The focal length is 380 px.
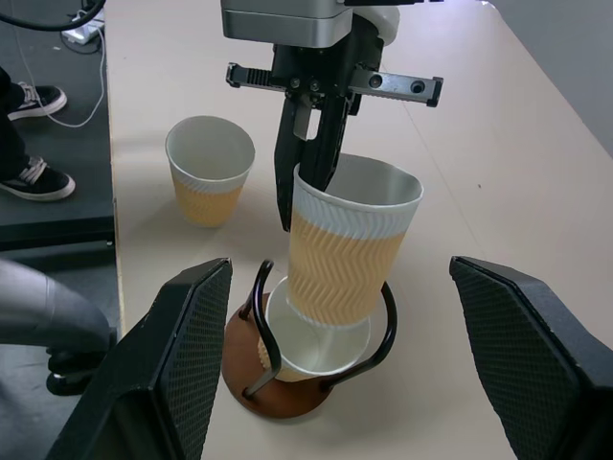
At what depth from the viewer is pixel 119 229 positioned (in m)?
0.339

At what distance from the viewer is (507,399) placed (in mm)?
77

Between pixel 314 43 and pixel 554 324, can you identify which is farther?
pixel 314 43

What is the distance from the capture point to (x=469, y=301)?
9.5 cm

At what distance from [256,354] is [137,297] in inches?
4.33

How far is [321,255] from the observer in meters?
0.201

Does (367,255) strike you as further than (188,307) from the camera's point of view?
Yes

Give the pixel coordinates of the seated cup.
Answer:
[316, 348]

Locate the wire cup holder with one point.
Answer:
[288,388]

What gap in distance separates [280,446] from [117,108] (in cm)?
36.8

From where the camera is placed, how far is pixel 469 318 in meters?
0.096

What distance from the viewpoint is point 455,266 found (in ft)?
0.348

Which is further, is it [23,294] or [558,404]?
[23,294]

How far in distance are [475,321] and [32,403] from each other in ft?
3.475

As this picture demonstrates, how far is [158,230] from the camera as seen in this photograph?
35.0 centimetres

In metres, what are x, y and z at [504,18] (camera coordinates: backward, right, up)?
(-0.815, 0.439, 0.459)

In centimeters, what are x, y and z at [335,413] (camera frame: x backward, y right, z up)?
(-31.2, 2.8, -15.3)

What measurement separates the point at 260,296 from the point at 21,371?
3.082ft

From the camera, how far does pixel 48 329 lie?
482mm
